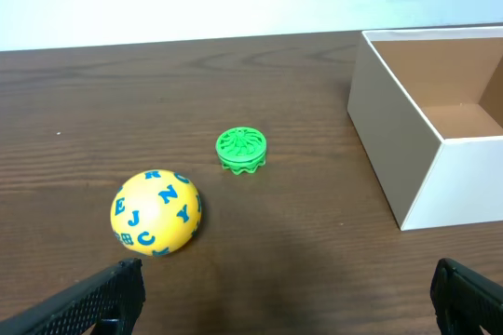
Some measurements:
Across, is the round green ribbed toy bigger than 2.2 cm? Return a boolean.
true
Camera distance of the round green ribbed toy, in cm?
approximately 30.9 cm
